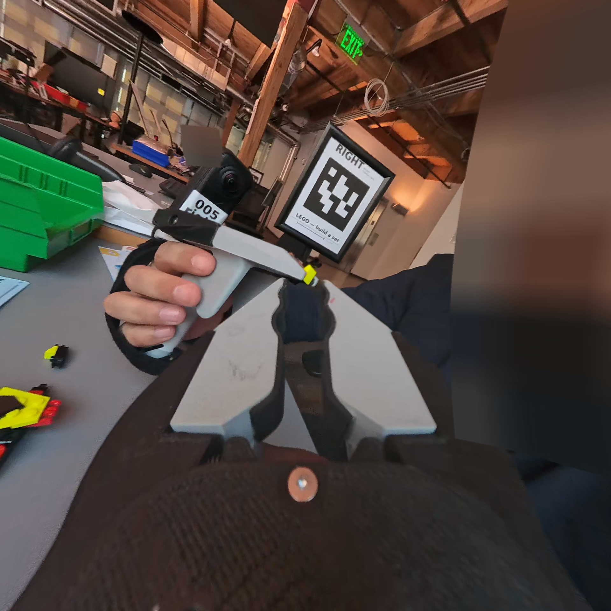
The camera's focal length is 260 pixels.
the grey table at pixel (82,314) z-depth - 27.6 cm
line length point (115,105) to point (175,410) - 688.8 cm
the booklet at pixel (112,258) → the framed sign at pixel (337,198) length - 59.3 cm
the framed sign at pixel (337,198) z-depth - 76.9 cm
viewer distance to the booklet at pixel (112,258) - 41.5 cm
true distance point (363,328) to the grey table at pixel (82,314) - 31.7 cm
depth to point (175,410) - 6.8 cm
point (363,328) vs point (115,105) nearer - point (363,328)
